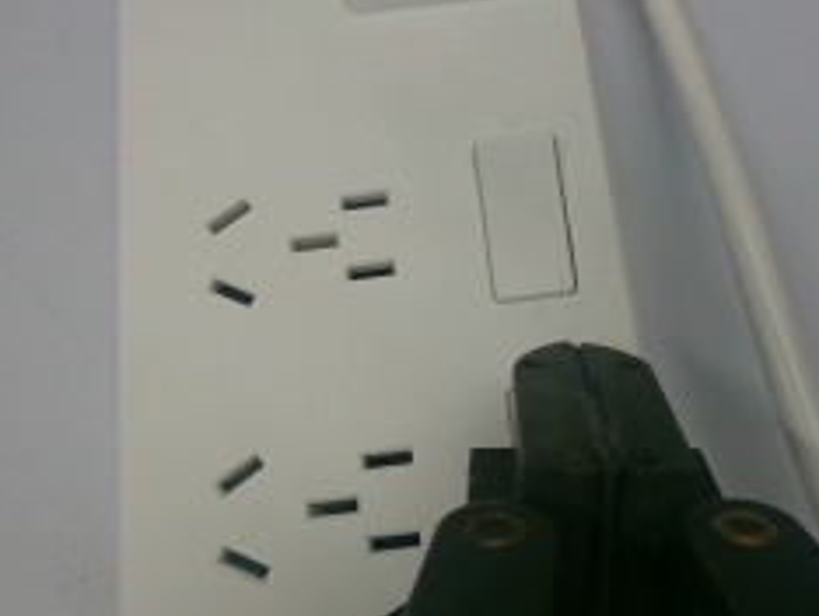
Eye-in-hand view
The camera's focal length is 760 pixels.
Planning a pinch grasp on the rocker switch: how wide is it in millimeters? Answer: 13
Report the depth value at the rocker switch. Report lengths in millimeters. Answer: 126
